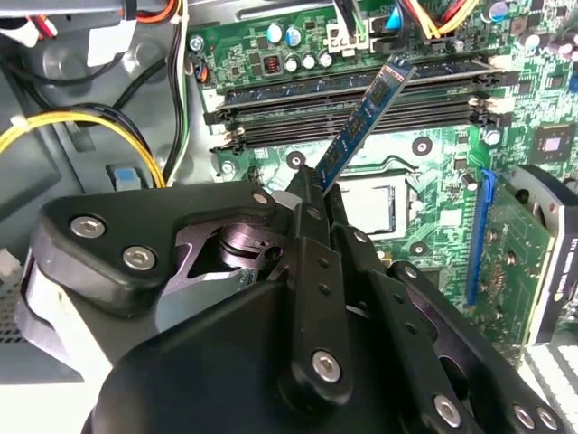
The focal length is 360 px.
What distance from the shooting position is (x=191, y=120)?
0.733 feet

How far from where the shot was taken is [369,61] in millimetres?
190

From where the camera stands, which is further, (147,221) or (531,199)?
(531,199)

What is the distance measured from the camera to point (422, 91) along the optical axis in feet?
0.631

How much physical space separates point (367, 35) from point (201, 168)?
0.438 ft

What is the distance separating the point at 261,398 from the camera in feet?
0.202

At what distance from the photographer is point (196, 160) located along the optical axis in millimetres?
239

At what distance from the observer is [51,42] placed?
0.209m

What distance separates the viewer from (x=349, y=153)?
149 mm

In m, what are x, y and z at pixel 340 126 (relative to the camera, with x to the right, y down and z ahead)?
(0.030, -0.050, 0.204)

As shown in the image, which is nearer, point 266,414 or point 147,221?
point 266,414

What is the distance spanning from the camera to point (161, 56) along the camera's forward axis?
8.17 inches

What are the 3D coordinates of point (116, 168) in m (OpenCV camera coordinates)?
(-0.120, -0.032, 0.248)

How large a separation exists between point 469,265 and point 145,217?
233 millimetres

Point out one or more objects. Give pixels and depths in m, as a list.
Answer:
- green motherboard (433, 180): 0.221 m

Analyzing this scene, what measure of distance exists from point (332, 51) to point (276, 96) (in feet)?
0.110

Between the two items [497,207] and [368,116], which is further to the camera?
[497,207]

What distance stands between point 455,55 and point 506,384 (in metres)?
0.161
